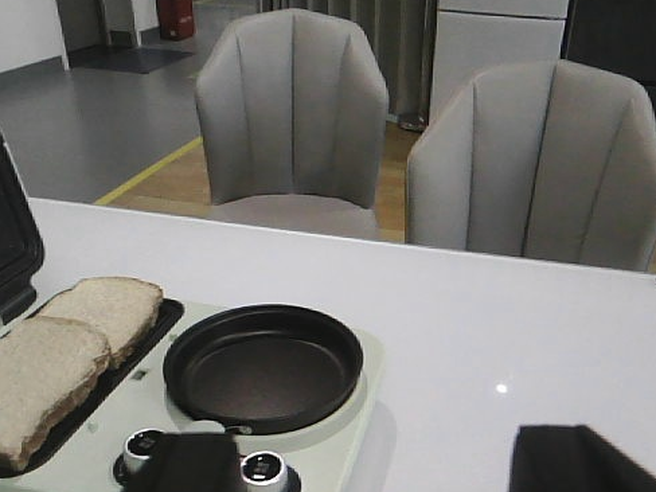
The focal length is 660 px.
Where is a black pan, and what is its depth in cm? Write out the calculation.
Position in the image: (264, 367)
Opposite edges: (164, 369), (360, 369)
Apparent size = 360 − 164 = 196 px
Real size ≈ 15.9 cm
Distance = focal length × real size ÷ apparent size = 660 × 15.9 ÷ 196 = 53.5 cm
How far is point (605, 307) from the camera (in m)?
0.796
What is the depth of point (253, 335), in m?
0.613
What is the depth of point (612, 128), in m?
1.213
